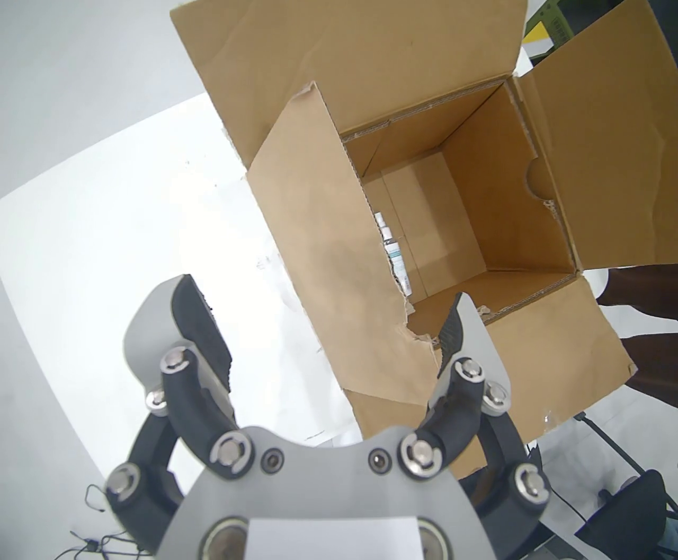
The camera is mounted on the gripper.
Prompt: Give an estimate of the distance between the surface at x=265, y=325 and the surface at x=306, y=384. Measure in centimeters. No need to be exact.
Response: 12 cm

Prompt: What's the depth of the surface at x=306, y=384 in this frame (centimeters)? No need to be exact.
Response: 42 cm

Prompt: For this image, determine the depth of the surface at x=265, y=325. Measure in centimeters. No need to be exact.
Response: 41 cm

